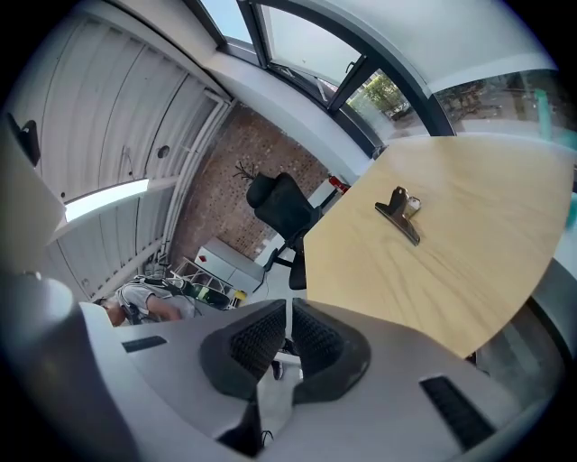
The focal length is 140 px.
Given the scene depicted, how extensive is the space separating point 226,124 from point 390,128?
2.645m

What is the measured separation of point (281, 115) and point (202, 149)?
169.0 centimetres

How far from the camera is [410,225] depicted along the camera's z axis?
0.710 feet

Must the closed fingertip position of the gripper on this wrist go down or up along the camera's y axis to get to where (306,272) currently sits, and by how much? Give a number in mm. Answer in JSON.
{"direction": "down", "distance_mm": 84}

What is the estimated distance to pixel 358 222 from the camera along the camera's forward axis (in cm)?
38.5

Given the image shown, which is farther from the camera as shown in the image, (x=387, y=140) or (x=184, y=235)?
(x=184, y=235)

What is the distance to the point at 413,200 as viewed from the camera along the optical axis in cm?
24.2

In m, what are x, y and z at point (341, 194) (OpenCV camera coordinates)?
(0.853, -0.639, 2.108)

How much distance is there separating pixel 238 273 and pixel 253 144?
2.608 metres

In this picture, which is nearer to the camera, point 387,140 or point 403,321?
point 403,321

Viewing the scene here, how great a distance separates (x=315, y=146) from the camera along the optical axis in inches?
64.02

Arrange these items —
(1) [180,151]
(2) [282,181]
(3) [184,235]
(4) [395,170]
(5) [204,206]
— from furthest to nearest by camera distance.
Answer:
(3) [184,235], (5) [204,206], (1) [180,151], (2) [282,181], (4) [395,170]

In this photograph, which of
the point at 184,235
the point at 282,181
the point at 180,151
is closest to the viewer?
the point at 282,181

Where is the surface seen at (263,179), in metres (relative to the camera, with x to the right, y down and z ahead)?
(-0.200, -0.430, 1.027)

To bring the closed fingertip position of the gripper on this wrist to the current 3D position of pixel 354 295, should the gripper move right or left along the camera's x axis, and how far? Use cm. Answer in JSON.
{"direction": "right", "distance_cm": 14.4}

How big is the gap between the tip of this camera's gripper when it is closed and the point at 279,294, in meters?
2.195

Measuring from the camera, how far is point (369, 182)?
448 millimetres

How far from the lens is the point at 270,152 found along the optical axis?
2.287 m

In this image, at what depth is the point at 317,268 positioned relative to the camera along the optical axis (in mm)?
431

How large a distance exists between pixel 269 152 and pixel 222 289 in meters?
3.535

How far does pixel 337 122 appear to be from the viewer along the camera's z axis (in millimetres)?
1131

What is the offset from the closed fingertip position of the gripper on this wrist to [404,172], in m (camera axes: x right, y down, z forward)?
(0.340, -0.229, 0.200)

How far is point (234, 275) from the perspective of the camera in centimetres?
280.2

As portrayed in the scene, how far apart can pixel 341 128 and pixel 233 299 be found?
4.069 meters

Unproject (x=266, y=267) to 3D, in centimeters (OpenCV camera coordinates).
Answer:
(-18.8, 28.3, 110.9)

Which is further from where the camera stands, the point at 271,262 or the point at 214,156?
the point at 214,156

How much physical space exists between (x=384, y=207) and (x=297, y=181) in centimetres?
241.4
